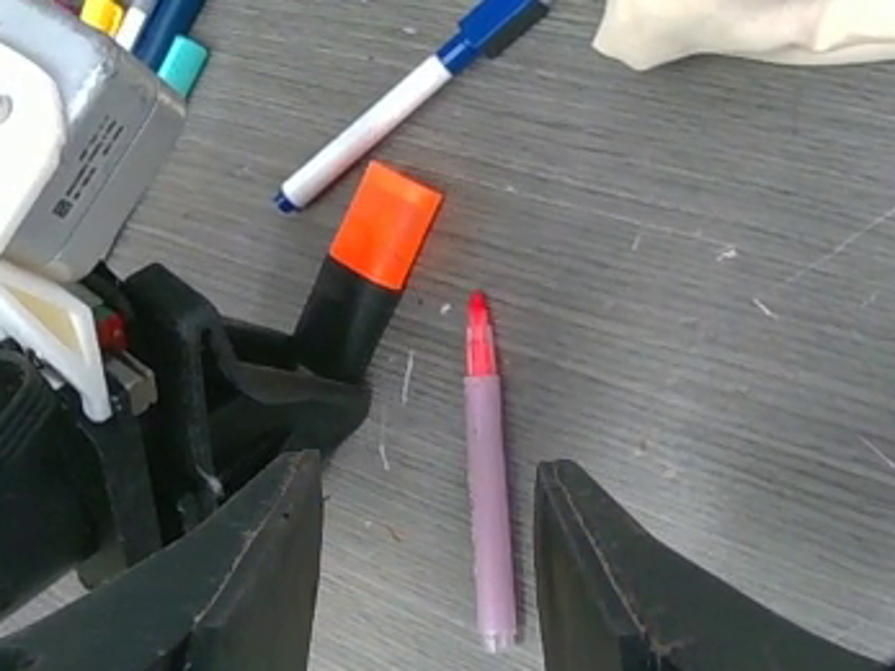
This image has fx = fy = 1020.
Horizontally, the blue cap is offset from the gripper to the right.
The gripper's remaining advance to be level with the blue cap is 19cm.
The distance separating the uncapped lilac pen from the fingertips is 15cm.
